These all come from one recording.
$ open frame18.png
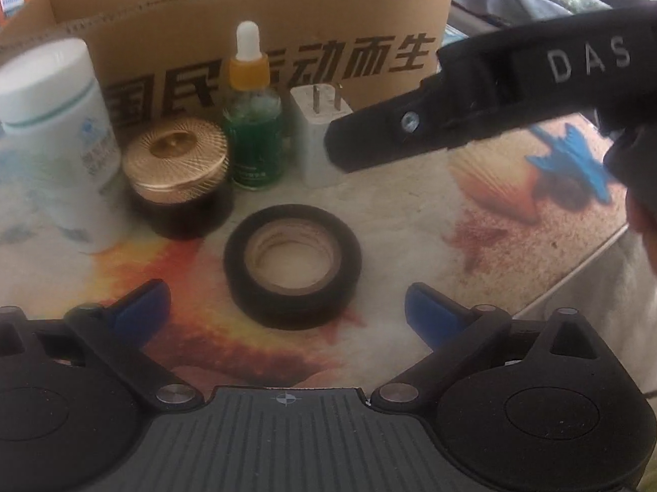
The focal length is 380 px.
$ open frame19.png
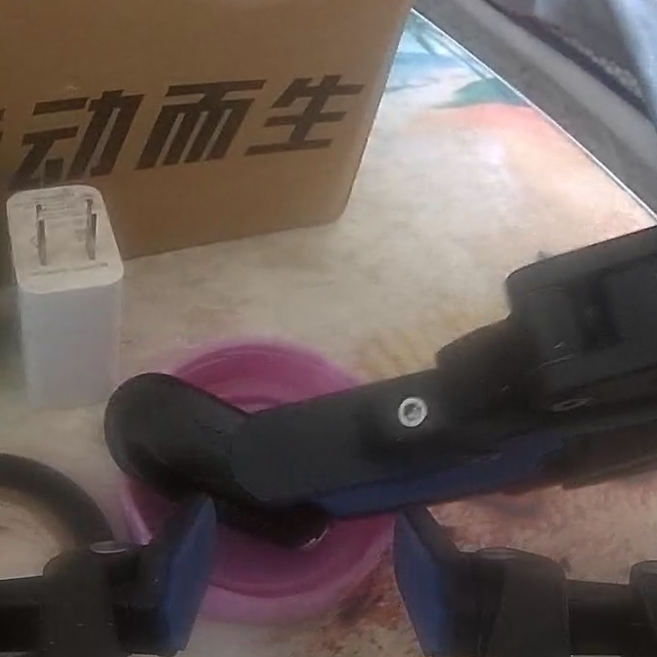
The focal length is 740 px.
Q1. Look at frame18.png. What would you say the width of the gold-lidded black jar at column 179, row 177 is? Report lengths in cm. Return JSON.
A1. {"answer_cm": 4.6}

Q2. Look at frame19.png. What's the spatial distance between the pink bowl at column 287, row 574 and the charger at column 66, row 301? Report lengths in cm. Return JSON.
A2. {"answer_cm": 8.1}

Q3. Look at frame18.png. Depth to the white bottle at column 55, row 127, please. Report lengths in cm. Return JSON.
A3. {"answer_cm": 12.9}

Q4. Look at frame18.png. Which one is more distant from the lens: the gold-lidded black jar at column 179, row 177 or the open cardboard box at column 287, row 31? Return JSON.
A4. {"answer": "open cardboard box"}

